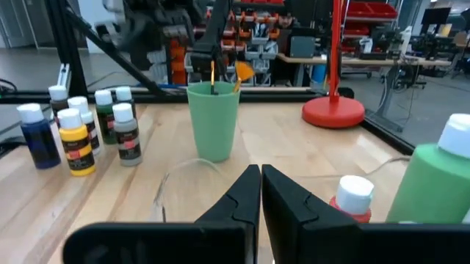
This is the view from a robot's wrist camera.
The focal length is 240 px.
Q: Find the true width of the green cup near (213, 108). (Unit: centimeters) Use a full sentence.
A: The span of the green cup near (213, 108) from edge to edge is 6.9 centimeters.
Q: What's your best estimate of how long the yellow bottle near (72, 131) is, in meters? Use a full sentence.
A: At its longest, the yellow bottle near (72, 131) measures roughly 0.100 meters.
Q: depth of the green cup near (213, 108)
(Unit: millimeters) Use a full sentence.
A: Along the camera's viewing axis, the green cup near (213, 108) is 355 millimeters out.
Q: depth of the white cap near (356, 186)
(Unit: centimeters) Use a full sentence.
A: Measured from the camera, the white cap near (356, 186) is 19.5 centimeters away.
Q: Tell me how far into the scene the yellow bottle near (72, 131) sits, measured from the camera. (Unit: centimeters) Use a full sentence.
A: The camera is separated from the yellow bottle near (72, 131) by 33.3 centimeters.
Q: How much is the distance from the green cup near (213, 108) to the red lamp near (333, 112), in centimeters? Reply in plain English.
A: Straight-line distance, the green cup near (213, 108) to the red lamp near (333, 112): 33.1 centimeters.
